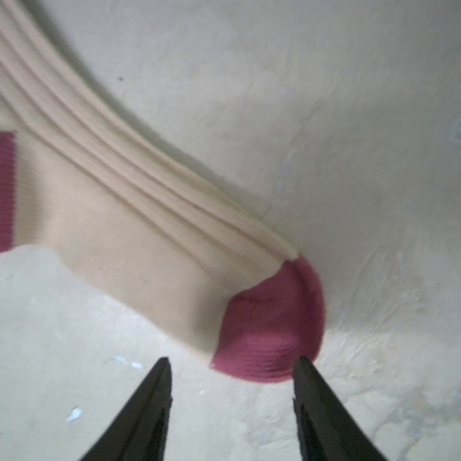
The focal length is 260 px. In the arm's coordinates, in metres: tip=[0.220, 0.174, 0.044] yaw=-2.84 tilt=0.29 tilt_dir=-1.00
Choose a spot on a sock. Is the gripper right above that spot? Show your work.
Sock: at (10, 162)
Going straight down, the gripper lands at: (236, 351)
Gap right in the picture ≈ -0.100 m
Gap up in the picture ≈ 0.072 m
Picture right, in the arm's axes = (cos(yaw), sin(yaw)) = (cos(-2.84), sin(-2.84)) = (-0.955, -0.297)
Picture up, in the arm's axes = (-sin(yaw), cos(yaw)) = (0.297, -0.955)
Move = gap right × picture right + gap up × picture up = -0.100 × (-0.955, -0.297) + 0.072 × (0.297, -0.955) = (0.117, -0.039) m
Target = tip + move = (0.220, 0.174) + (0.117, -0.039) = (0.337, 0.135) m
Length of the move = √(0.117² + (-0.039)²) = 0.123 m
Lined up (within 0.02 m)? 0.123 ≥ 0.02, so no
